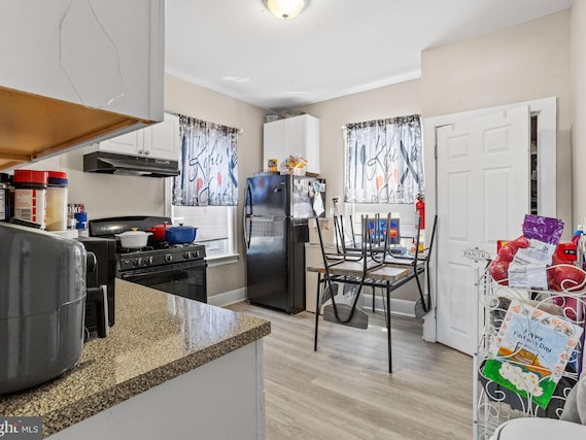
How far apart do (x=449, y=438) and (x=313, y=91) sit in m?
3.67

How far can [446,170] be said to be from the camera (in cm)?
294

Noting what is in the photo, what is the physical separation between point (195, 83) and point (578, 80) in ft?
11.4

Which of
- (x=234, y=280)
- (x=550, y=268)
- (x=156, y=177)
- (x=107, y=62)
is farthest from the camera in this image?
(x=234, y=280)

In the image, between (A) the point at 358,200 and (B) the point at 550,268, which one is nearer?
(B) the point at 550,268

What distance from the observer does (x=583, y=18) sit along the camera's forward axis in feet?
6.52

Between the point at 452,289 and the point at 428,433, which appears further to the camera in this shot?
the point at 452,289

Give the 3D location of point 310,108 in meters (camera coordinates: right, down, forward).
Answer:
(0.24, -1.50, 4.65)

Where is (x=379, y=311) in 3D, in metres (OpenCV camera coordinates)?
(1.00, 1.05, 3.95)

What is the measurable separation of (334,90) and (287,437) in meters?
3.62

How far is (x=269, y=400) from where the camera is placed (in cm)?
217

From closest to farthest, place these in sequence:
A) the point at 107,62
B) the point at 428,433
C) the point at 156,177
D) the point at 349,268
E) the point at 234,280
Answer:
the point at 107,62, the point at 428,433, the point at 349,268, the point at 156,177, the point at 234,280

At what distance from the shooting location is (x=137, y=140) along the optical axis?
3.18 metres

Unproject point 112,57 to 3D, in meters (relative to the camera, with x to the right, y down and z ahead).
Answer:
(-0.31, -0.28, 0.61)

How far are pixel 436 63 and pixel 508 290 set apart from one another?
2708mm

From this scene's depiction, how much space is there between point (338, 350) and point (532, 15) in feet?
9.94

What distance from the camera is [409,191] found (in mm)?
3734

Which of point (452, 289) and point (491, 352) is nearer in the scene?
point (491, 352)

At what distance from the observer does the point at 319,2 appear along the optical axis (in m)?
2.46

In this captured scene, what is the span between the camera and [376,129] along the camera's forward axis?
3.98 m

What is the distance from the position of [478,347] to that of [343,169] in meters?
3.43

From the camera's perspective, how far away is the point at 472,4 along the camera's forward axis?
97.6 inches

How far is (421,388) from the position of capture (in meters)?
2.25
